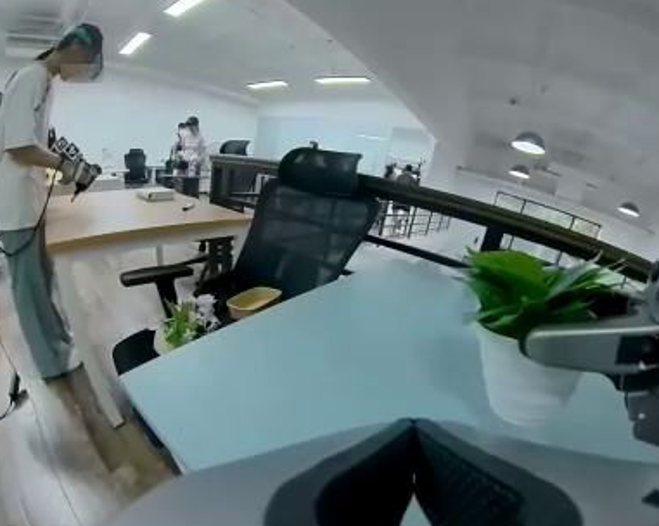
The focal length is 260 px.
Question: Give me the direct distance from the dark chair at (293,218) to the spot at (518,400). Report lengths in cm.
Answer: About 92.2 centimetres

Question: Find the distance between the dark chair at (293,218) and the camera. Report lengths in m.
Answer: About 0.991 metres

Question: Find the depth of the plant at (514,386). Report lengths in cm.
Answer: About 15.9 centimetres

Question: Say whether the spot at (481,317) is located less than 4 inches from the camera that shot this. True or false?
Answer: False

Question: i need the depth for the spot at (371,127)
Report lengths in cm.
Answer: About 549.4 centimetres

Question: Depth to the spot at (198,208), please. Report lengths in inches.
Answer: About 51.0 inches

